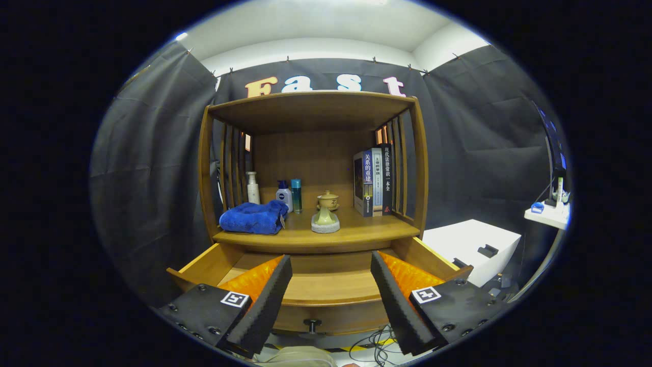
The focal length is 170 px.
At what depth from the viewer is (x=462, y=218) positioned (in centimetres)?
88.9

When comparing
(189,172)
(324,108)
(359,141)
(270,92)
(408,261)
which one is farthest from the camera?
(270,92)

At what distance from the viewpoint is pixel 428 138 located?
0.99 metres

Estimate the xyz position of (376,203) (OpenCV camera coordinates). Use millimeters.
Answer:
(143, 46, 509)

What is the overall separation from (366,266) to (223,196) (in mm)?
452

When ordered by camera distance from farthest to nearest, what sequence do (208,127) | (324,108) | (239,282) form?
1. (324,108)
2. (208,127)
3. (239,282)

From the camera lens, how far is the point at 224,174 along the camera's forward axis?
15.62 inches

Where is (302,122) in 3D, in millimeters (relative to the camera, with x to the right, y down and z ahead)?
(-92, -256, 500)

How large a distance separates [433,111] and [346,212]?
1.16m

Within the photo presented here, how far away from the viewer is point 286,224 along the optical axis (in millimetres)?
467

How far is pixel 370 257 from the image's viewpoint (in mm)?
448

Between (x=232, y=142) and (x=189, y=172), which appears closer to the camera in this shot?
(x=232, y=142)

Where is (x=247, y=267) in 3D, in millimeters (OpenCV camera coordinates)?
(-234, 248, 379)

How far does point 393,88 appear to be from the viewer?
963 mm

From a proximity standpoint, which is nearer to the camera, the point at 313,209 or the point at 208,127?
the point at 208,127

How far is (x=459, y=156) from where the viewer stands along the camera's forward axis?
90.0 centimetres

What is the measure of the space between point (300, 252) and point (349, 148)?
47.9cm

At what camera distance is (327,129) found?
24.20 inches

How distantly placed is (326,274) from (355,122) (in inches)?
21.06

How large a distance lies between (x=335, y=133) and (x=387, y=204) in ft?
1.24

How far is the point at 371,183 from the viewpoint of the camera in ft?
1.64

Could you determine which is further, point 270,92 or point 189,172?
point 270,92

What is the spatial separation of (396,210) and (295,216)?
1.086ft
